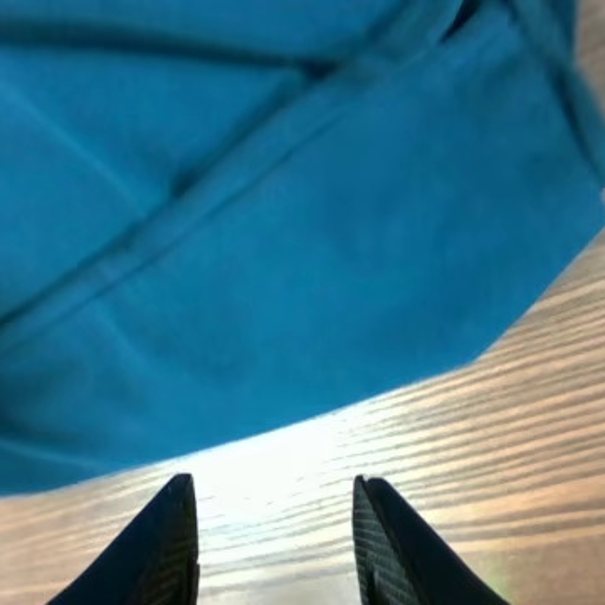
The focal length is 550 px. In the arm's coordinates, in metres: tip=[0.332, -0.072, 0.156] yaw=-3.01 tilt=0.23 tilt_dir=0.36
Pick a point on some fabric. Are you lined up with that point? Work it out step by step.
Fabric: at (155, 220)
Going straight down, the gripper lands at: (374, 211)
Offset right in the picture ≈ -0.107 m
Offset up in the picture ≈ -0.014 m
Picture right, in the arm's axes = (cos(yaw), sin(yaw)) = (cos(-3.01), sin(-3.01)) = (-0.991, -0.131)
Picture up, in the arm's axes = (-sin(yaw), cos(yaw)) = (0.131, -0.991)
Move = offset right × picture right + offset up × picture up = -0.107 × (-0.991, -0.131) + (-0.014) × (0.131, -0.991) = (0.104, 0.028) m
New position = tip + move = (0.332, -0.072) + (0.104, 0.028) = (0.436, -0.044) m
Distance to move = √(0.104² + 0.028²) = 0.108 m
Lined up (within 0.02 m)? 0.108 ≥ 0.02, so no
